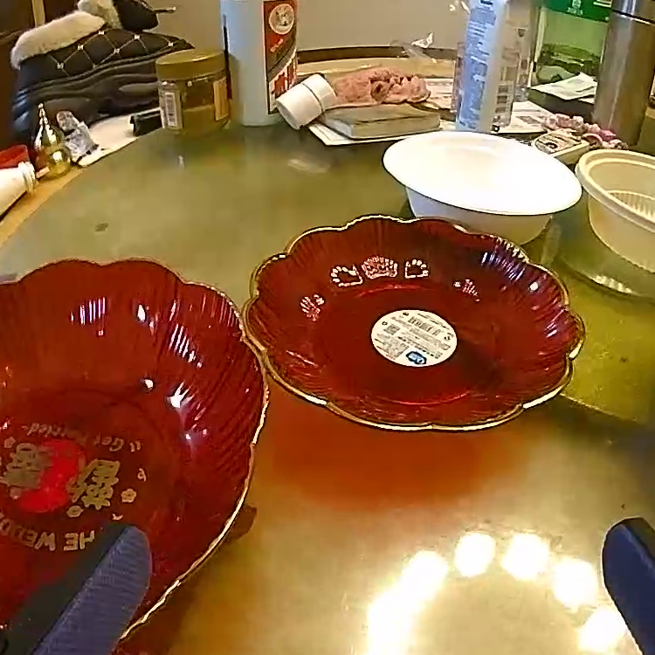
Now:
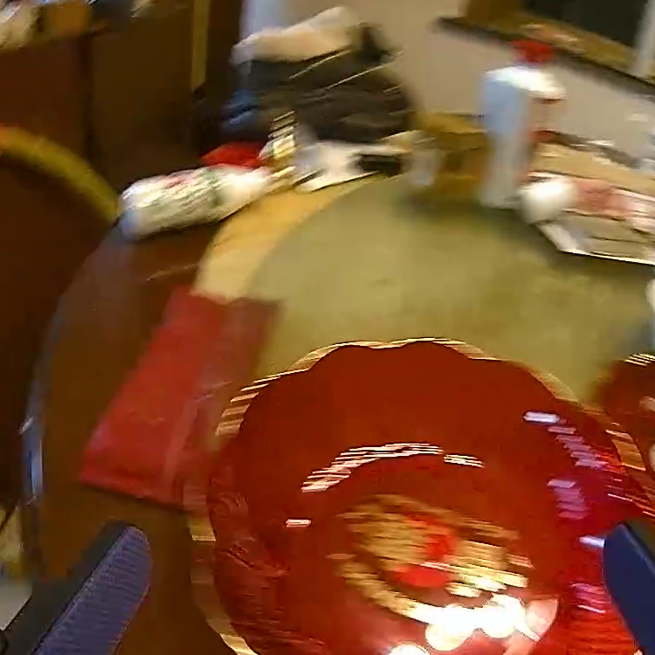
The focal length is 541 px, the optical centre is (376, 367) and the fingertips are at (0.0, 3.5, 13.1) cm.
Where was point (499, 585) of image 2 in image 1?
[114, 500]
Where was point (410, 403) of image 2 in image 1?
[33, 329]
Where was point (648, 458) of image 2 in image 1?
[369, 332]
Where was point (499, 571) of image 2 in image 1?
[115, 485]
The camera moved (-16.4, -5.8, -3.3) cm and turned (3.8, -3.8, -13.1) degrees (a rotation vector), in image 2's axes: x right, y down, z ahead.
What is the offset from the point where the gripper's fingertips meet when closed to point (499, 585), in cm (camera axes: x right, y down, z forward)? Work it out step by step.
In image 1: (114, 500)
Lens distortion: too large to triangulate
Depth ≈ 23.6 cm
Right of the camera ≈ 5.8 cm
Down from the camera ≈ 10.3 cm
From the fingertips = (right, down, depth) - fingertips = (5.8, 10.3, 23.6) - (0.0, 3.5, 13.1) = (5.8, 6.8, 10.5) cm
Would closing now pinch that exact spot? no
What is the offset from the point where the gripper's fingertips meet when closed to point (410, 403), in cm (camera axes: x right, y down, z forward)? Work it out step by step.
In image 1: (33, 329)
Lens distortion: too large to triangulate
Depth ≈ 28.0 cm
Right of the camera = (x - centre x) · depth / focal length = (410 - 376) · 28.0 / 541 = 1.8 cm
Down from the camera = (y - centre y) · depth / focal length = (403 - 367) · 28.0 / 541 = 1.9 cm
From the fingertips = (right, down, depth) - fingertips = (1.8, 1.9, 28.0) - (0.0, 3.5, 13.1) = (1.8, -1.6, 14.9) cm
Would closing now pinch that exact spot? no
